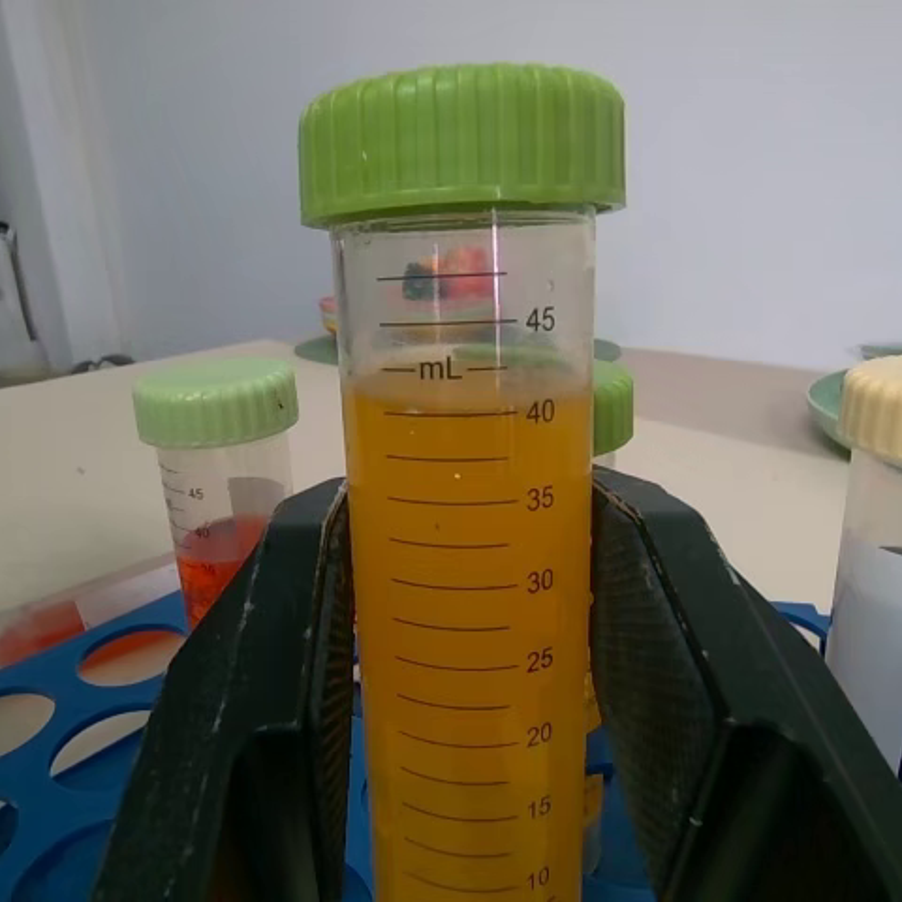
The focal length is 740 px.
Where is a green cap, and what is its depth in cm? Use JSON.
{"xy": [500, 132], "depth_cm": 6.9}
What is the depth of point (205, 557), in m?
0.171
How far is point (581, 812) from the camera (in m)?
0.094
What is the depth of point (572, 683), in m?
0.087
